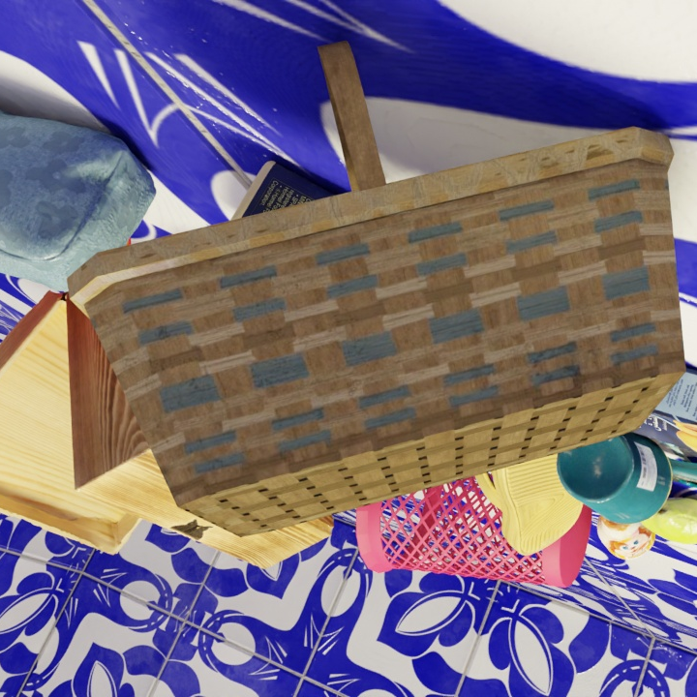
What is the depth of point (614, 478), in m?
0.662
